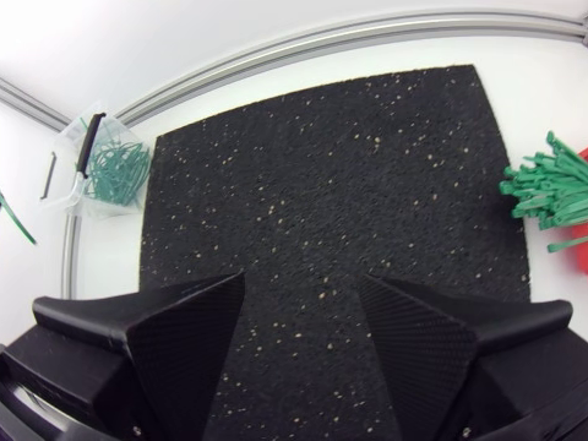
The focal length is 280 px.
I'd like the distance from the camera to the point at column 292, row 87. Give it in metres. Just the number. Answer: 0.424
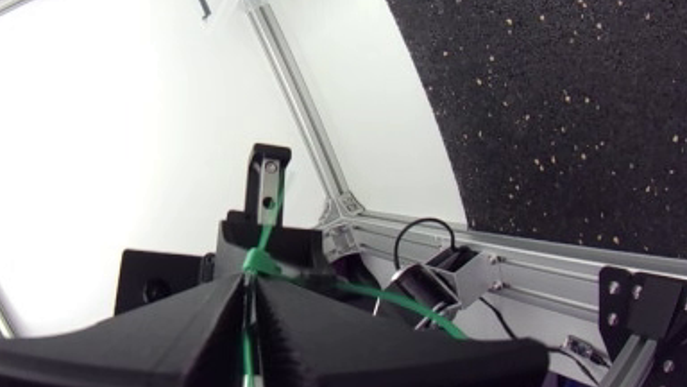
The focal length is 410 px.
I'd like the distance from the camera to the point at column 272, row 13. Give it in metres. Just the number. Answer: 0.767
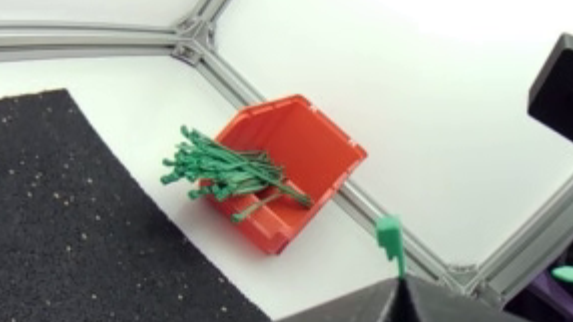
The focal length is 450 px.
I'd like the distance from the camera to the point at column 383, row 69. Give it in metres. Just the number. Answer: 0.744
